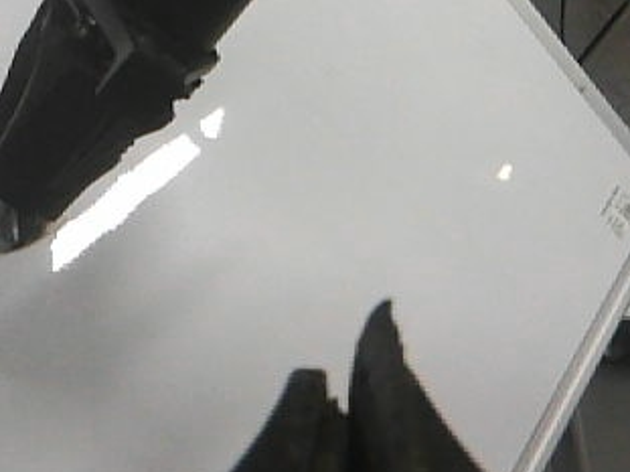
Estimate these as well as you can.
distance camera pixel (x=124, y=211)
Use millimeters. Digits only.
490
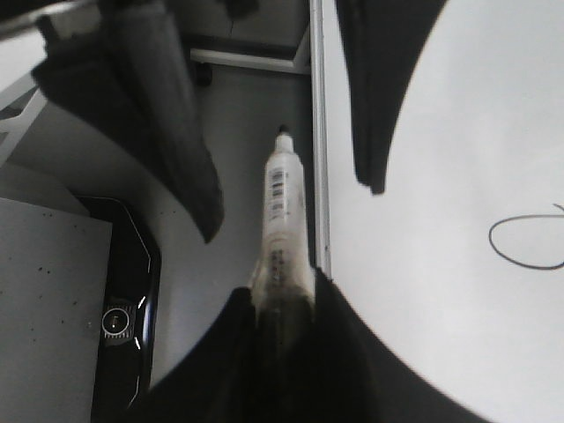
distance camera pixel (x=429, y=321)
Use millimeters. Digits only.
354
